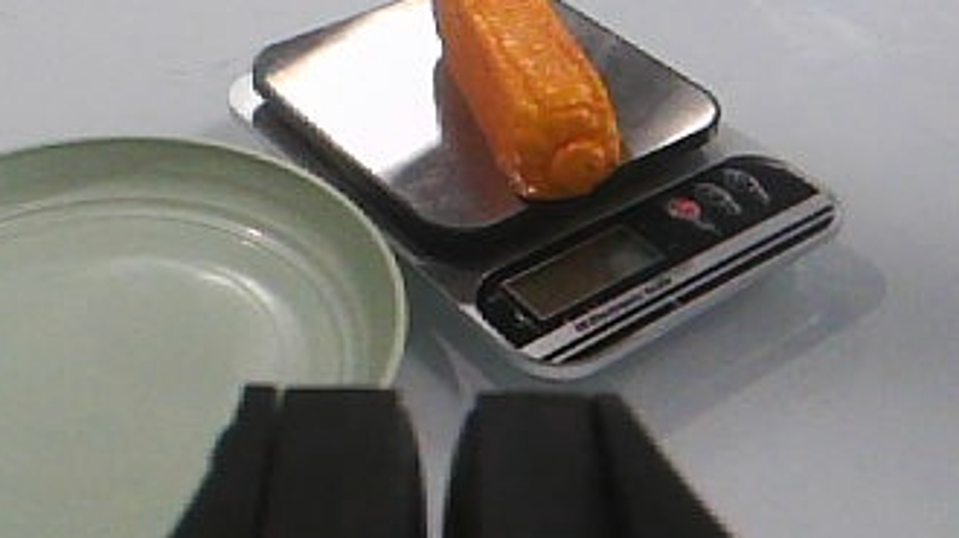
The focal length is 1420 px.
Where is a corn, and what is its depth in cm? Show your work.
Location: (515, 62)
Edge pixels: (467, 103), (577, 44)
Apparent size = √((577 - 467)² + (103 - 44)²) = 125 px
Real size ≈ 4.3 cm
Depth = focal length × real size / apparent size = 1420 × 4.3 / 125 = 48.8 cm
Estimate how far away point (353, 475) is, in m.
0.10
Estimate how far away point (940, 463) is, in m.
0.44
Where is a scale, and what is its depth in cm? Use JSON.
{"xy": [573, 280], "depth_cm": 46.3}
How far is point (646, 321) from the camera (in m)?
0.45
